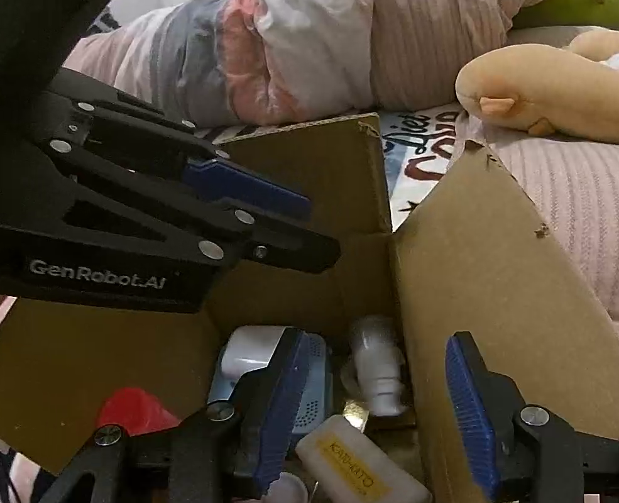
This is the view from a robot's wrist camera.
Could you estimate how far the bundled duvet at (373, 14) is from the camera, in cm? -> In this image, the depth of the bundled duvet at (373, 14) is roughly 45.9 cm.
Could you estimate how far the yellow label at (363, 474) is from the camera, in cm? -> In this image, the depth of the yellow label at (363, 474) is roughly 15.8 cm.
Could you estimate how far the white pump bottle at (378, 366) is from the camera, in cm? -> In this image, the depth of the white pump bottle at (378, 366) is roughly 22.4 cm.
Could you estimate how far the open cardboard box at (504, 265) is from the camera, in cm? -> In this image, the depth of the open cardboard box at (504, 265) is roughly 11.9 cm.
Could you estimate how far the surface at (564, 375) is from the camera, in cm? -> In this image, the depth of the surface at (564, 375) is roughly 8.2 cm.
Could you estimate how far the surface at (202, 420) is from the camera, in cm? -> In this image, the depth of the surface at (202, 420) is roughly 7.8 cm.
